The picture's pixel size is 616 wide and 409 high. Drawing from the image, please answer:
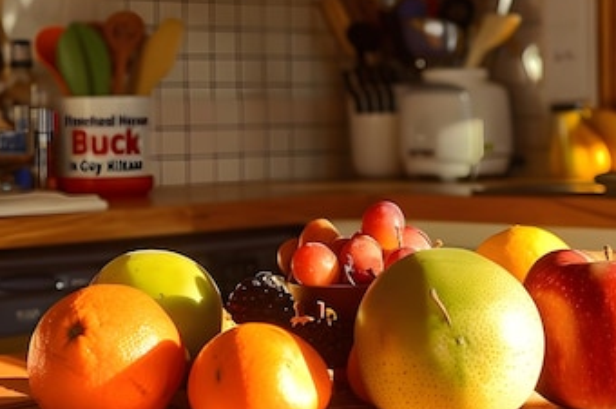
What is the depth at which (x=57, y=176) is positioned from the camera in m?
3.31

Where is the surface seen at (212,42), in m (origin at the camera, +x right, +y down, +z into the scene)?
(-0.23, -0.40, 3.75)

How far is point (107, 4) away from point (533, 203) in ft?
4.12

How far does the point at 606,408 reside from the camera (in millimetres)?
1026

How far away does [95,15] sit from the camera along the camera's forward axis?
3538 millimetres

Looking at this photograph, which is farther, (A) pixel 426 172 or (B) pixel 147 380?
(A) pixel 426 172

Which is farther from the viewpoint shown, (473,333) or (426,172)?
(426,172)

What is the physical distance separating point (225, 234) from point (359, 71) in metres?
0.88

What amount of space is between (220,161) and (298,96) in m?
0.31

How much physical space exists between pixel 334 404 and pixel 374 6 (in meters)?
2.79

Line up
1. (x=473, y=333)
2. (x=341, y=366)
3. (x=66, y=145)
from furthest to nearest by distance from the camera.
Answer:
(x=66, y=145), (x=341, y=366), (x=473, y=333)

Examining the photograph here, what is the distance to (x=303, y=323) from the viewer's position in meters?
1.08

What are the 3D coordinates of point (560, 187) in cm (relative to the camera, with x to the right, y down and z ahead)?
(50, -3, 302)

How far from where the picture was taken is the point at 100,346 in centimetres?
96

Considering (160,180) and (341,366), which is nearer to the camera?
(341,366)

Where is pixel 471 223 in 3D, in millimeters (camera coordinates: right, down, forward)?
(320, 37, 2948)

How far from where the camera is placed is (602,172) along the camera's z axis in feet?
10.8

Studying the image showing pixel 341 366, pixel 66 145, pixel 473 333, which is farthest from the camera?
pixel 66 145

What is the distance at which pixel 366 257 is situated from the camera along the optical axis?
114 centimetres

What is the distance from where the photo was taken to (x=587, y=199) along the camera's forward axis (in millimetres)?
2766

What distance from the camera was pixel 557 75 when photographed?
3.53 meters

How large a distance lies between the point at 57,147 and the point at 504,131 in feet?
3.45

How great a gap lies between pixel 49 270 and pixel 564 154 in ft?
4.14
